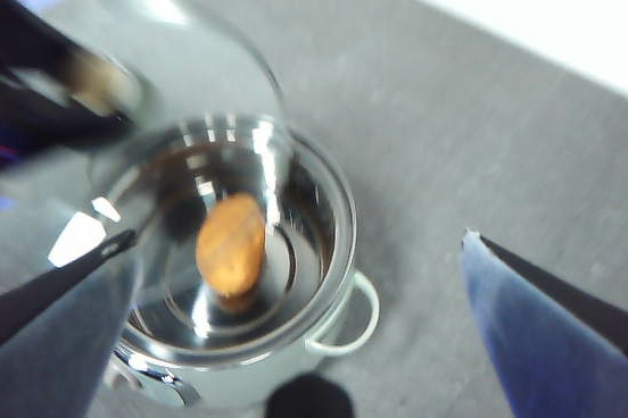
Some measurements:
> side-to-side offset of the pot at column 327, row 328 from fingertips
Right by 0.021 m
> Left or right of the claw is the orange-brown potato?
Left
> Suppose you drive the end effector forward by 0.2 m. Would you still come up short of the orange-brown potato? Return a boolean.
True
> The pot — how far ahead of the fingertips along the approach axis?
0.209 m
